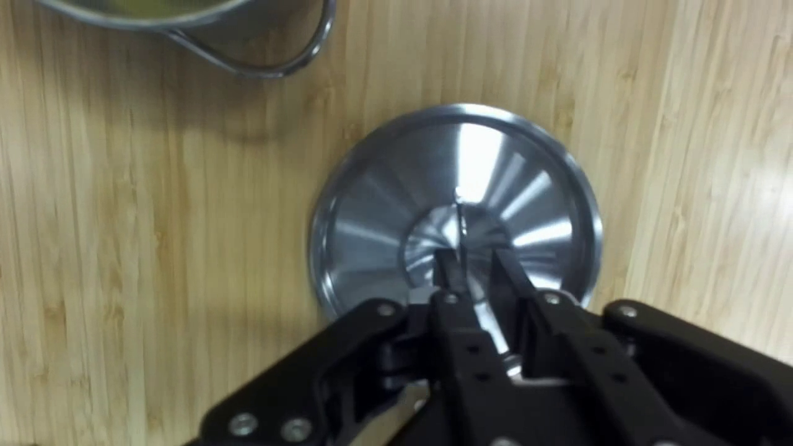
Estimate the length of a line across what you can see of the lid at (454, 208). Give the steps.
Actual span ≈ 11.3 cm
Edge pixels: (314, 215), (595, 201)
Span in the image = √((595 − 314)² + (215 − 201)²) = 281 px
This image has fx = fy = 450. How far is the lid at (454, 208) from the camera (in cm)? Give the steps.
Depth = focal length × actual span ÷ span in the image = 450 × 11.3 ÷ 281 = 18.1 cm
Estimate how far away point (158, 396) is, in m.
0.200
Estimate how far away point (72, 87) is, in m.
0.170
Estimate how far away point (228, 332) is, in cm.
19.4
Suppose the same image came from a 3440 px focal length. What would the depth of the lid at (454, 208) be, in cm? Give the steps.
Depth = focal length × actual span ÷ span in the image = 3440 × 11.3 ÷ 281 = 138.3 cm
